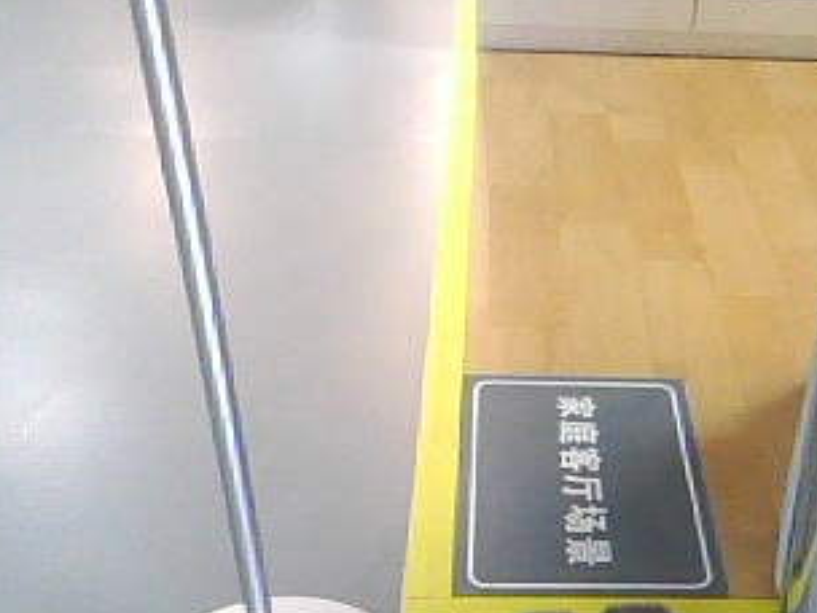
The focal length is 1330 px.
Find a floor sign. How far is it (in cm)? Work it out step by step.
Location: (587, 482)
Edge pixels: (463, 485), (702, 485)
Size in the image = 702 - 463 = 239 px
Real size ≈ 29.6 cm
Distance = focal length × real size / size in the image = 1330 × 29.6 / 239 = 164.7 cm
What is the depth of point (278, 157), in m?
2.46
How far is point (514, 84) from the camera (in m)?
2.84
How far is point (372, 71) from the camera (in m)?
2.85
